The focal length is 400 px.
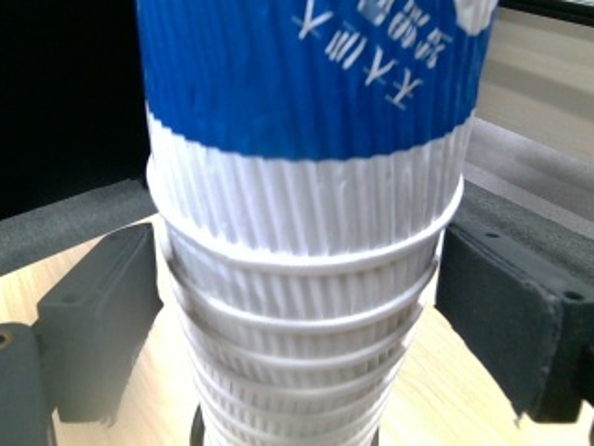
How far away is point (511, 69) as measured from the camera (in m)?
1.45

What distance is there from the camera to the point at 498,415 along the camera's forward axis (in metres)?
0.33

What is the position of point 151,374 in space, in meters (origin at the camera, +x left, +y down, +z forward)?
(0.126, 0.131, 0.337)

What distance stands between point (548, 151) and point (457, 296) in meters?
2.12

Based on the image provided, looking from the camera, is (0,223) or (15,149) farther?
(0,223)

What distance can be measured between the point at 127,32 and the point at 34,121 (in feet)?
1.28

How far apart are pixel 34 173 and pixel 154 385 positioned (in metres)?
1.20

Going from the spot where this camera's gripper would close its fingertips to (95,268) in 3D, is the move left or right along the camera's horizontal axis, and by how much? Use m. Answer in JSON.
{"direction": "left", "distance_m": 0.037}

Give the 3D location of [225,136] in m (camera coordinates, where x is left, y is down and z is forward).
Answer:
(0.010, -0.012, 0.055)

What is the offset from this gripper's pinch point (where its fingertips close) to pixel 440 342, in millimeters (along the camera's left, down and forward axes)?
(-131, 101, 266)

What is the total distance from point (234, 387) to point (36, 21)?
1.28m

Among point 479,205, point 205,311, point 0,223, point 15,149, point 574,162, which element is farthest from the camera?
point 574,162

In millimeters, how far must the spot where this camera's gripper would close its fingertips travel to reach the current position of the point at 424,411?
279

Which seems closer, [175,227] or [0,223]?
[175,227]

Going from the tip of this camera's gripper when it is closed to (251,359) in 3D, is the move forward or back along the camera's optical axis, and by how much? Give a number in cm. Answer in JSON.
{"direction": "back", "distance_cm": 3.1}

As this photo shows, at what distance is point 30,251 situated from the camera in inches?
46.64

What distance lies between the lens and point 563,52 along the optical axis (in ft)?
4.36

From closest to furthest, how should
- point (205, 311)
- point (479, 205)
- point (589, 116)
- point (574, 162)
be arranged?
point (205, 311), point (589, 116), point (479, 205), point (574, 162)

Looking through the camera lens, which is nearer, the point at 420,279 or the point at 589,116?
the point at 420,279

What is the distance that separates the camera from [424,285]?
83 millimetres

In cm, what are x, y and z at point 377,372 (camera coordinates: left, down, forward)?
(-1.8, 3.4, 9.4)

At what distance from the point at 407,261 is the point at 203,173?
1.52 inches

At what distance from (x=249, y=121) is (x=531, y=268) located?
5.9 cm

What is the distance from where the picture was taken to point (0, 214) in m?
1.24

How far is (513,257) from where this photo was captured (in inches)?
3.20

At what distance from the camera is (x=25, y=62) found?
1046mm

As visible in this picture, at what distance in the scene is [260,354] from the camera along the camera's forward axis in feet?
0.27
